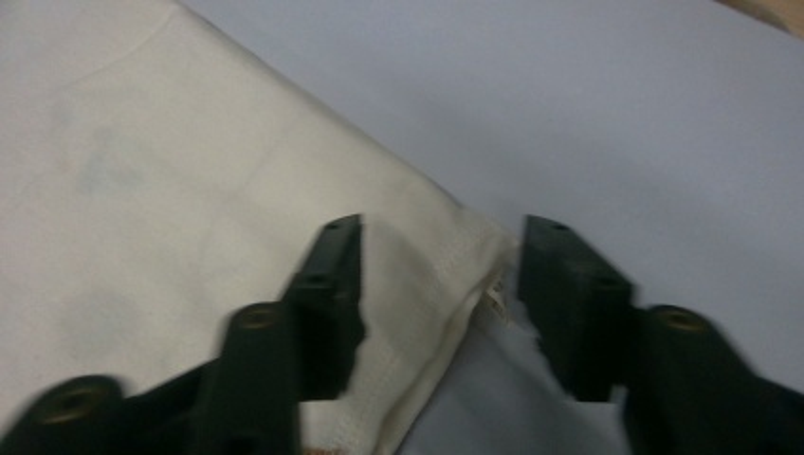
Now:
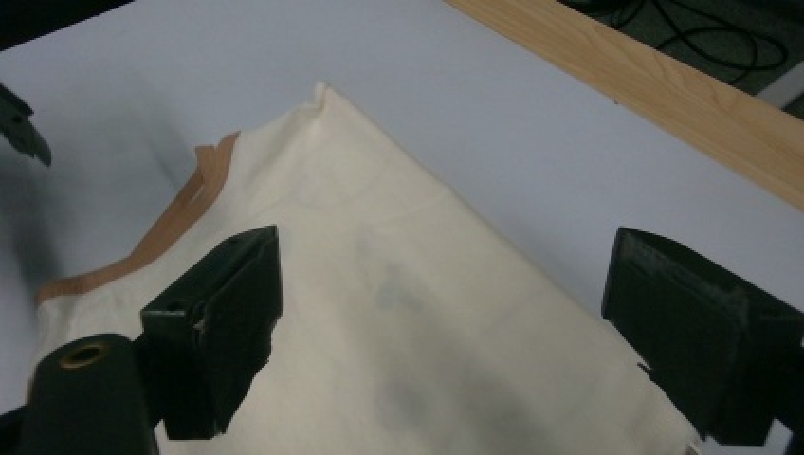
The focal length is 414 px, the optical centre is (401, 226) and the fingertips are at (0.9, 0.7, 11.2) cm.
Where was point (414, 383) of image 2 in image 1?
[120, 285]
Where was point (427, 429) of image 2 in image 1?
[136, 345]
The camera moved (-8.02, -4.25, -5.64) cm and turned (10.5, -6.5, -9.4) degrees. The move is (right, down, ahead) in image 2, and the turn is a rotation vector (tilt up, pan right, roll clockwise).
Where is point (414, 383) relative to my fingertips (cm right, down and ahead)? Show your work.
Match in image 1: (120, 285)
Lens distortion: small
With the camera's turn undone = (120, 285) rotated by (-10.5, 6.5, 9.4) degrees = (165, 316)
Parallax in x = 165 − 414 = -249 px
Pixels from centre = 165 − 401 = -236 px
Depth = (focal length × move right − pixels from centre × move ahead) / parallax = (414 × (-8.02) − (-236) × (-5.64)) / (-249) = (-3320.28 − 1331.04) / (-249) = -4651.32 / (-249) = 18.7 cm
Right of the camera = (x − centre x) × depth / focal length = (414 − 401) × 18.7 / 414 = 0.6 cm
Down from the camera = (y − centre y) × depth / focal length = (383 − 226) × 18.7 / 414 = 7.1 cm
From the fingertips = (right, down, depth) − fingertips = (0.6, 7.1, 18.7) − (0.9, 0.7, 11.2) = (-0.3, 6.4, 7.5) cm
Would closing now pinch that exact spot? no
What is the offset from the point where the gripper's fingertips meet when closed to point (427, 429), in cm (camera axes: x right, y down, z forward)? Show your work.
Match in image 1: (136, 345)
Lens distortion: small
With the camera's turn undone = (136, 345) rotated by (-10.5, 6.5, 9.4) degrees = (163, 379)
Parallax in x = 163 − 427 = -264 px
Pixels from centre = 163 − 401 = -238 px
Depth = (focal length × move right − pixels from centre × move ahead) / parallax = (414 × (-8.02) − (-238) × (-5.64)) / (-264) = (-3320.28 − 1342.32) / (-264) = -4662.6 / (-264) = 17.7 cm
Right of the camera = (x − centre x) × depth / focal length = (427 − 401) × 17.7 / 414 = 1.1 cm
Down from the camera = (y − centre y) × depth / focal length = (429 − 226) × 17.7 / 414 = 8.7 cm
From the fingertips = (right, down, depth) − fingertips = (1.1, 8.7, 17.7) − (0.9, 0.7, 11.2) = (0.2, 8.0, 6.5) cm
Would closing now pinch that exact spot? no
